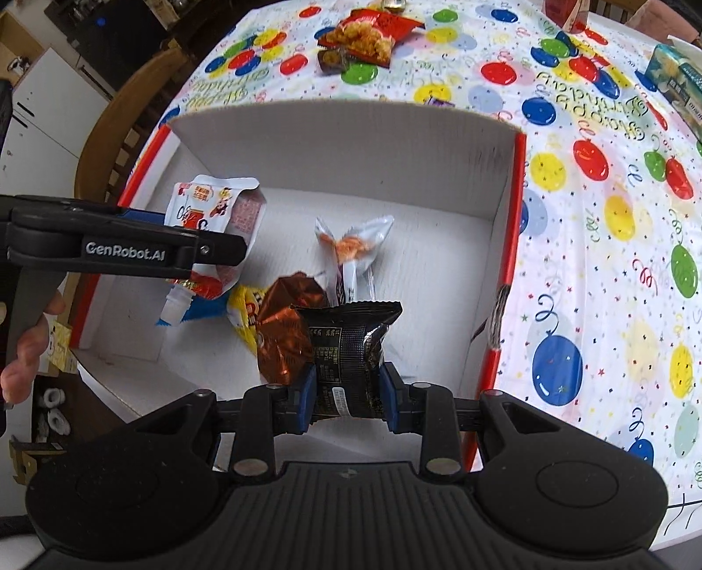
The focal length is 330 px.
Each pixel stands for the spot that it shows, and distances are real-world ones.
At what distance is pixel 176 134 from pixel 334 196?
15.7 cm

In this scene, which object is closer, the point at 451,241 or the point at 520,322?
the point at 520,322

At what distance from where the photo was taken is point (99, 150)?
1.473 ft

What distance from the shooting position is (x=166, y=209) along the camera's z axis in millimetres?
257

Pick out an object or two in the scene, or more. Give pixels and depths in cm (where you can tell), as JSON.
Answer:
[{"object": "orange snack", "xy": [351, 250], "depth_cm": 20.7}, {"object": "yellow packet", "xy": [244, 316], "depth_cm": 25.8}, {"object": "crumpled brown wrapper", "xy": [281, 333]}, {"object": "black packet", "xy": [346, 350], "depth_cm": 12.5}]

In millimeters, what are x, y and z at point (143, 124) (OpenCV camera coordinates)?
(-443, -366, 545)

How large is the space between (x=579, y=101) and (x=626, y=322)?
9.85 inches

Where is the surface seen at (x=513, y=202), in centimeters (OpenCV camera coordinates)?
(8.1, -4.4, 14.0)

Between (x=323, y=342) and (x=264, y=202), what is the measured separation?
0.398ft

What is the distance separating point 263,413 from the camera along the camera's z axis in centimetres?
7.8

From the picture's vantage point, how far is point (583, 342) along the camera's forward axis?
0.20 meters

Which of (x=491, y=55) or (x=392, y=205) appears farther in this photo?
(x=491, y=55)

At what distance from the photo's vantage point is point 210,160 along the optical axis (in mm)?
278

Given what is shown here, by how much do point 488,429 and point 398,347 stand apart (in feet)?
0.53

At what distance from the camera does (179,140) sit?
24.3cm

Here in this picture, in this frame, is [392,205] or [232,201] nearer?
[232,201]

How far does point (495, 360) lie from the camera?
0.12 m

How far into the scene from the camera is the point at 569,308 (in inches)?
8.33
